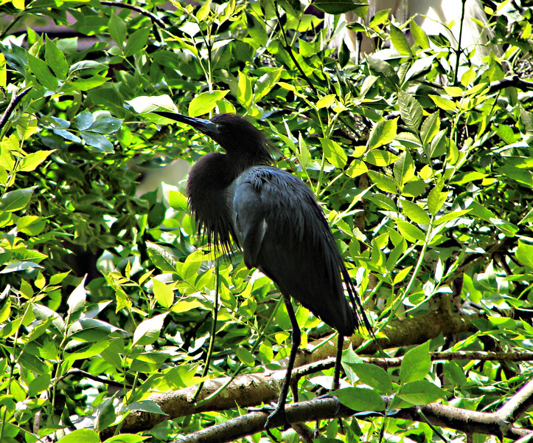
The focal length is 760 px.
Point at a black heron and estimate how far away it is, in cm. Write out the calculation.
Position in the image: (270, 228)
Edge pixels: (206, 119), (336, 385)
Size in the image = √((336 - 206)² + (385 - 119)²) = 296 px
Physical size ≈ 38.0 cm
Depth = focal length · physical size / size in the image = 760 · 38.0 / 296 = 97.6 cm
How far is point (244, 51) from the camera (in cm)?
111.0
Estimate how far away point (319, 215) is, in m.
0.990
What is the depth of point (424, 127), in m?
0.906
